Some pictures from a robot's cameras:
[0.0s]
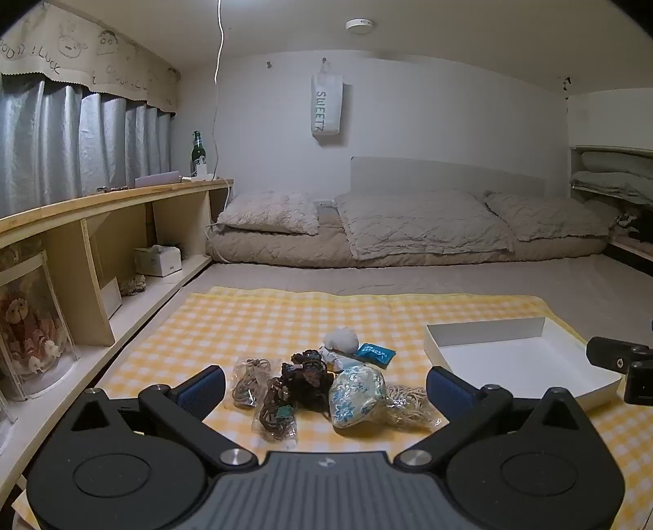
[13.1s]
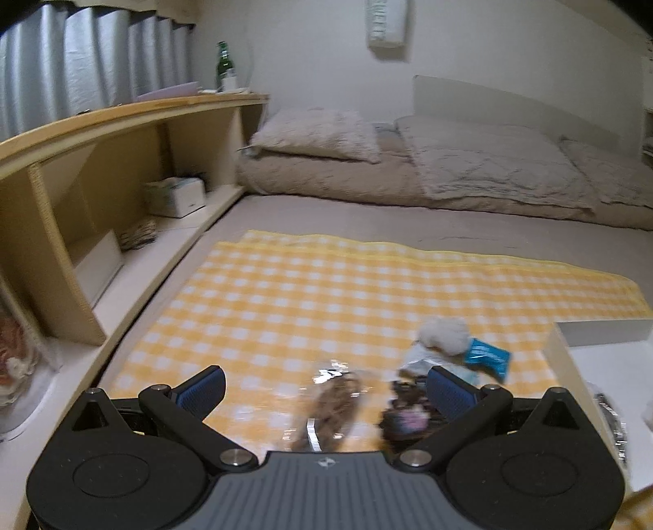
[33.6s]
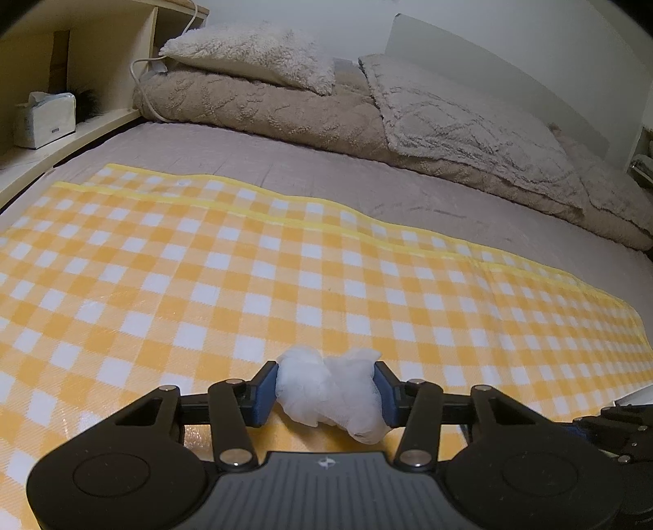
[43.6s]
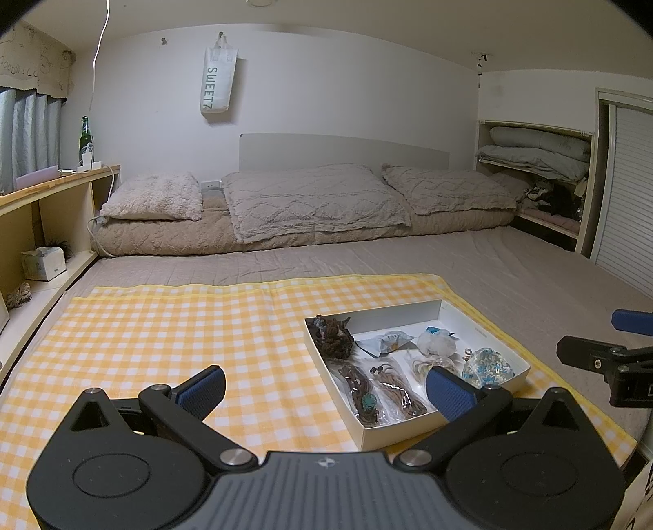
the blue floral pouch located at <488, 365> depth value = 17.4 in
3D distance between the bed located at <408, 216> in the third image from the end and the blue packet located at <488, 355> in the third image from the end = 19.8 in
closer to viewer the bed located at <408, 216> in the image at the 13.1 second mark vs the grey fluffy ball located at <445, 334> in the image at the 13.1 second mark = the grey fluffy ball
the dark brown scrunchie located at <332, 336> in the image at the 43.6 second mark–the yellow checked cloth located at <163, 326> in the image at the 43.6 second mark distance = 14.0 in
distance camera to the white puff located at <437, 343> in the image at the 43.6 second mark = 20.1 in
